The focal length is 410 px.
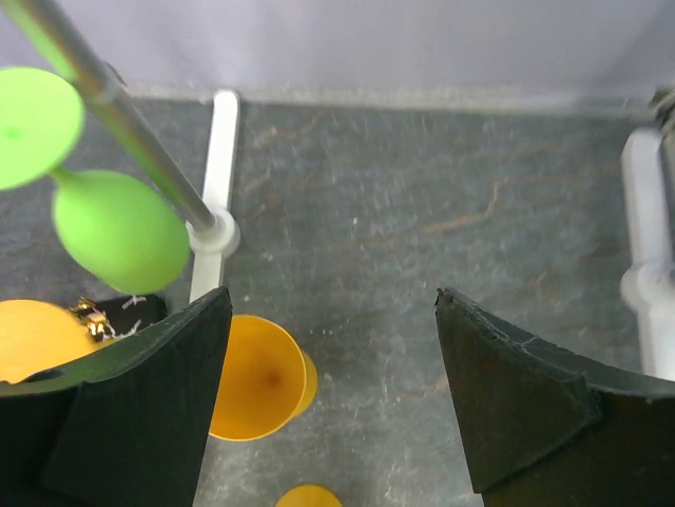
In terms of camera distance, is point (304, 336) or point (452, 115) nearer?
point (304, 336)

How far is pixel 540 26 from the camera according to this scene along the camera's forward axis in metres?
0.420

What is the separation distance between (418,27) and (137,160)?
31.1cm

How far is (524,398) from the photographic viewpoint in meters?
0.081

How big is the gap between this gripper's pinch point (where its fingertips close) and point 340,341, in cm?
29.9

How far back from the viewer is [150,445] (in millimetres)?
85

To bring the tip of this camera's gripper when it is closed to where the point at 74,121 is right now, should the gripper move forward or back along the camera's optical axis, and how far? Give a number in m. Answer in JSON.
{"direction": "forward", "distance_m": 0.059}

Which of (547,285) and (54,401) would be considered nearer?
(54,401)

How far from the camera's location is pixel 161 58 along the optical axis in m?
0.486

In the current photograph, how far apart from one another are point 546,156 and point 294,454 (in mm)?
445

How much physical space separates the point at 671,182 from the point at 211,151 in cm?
53.3

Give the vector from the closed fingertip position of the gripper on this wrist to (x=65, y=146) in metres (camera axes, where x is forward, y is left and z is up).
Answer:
(0.053, 0.133, 0.071)

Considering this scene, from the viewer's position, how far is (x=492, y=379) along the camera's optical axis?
9.8cm

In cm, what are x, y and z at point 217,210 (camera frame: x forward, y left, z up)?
(46.0, 13.4, 4.9)

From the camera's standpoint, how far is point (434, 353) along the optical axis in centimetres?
43.2

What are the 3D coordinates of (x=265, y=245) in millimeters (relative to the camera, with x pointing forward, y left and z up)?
(476, 83, 11)

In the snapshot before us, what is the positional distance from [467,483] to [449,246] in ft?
0.789

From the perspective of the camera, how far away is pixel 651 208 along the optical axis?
0.454 m

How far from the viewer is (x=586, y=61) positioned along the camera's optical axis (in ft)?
1.529

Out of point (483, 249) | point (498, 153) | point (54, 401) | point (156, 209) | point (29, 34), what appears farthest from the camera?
point (498, 153)

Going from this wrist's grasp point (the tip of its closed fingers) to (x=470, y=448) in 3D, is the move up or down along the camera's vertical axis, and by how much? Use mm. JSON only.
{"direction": "down", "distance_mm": 37}

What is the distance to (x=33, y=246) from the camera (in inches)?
19.15

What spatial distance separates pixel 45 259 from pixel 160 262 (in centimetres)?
25.7

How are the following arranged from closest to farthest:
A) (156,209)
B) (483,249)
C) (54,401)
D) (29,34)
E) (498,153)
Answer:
(54,401) → (29,34) → (156,209) → (483,249) → (498,153)

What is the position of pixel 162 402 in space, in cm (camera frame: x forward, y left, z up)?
(9.1, 3.9, -3.3)

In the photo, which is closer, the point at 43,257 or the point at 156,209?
the point at 156,209

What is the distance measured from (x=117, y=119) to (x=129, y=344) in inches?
8.10
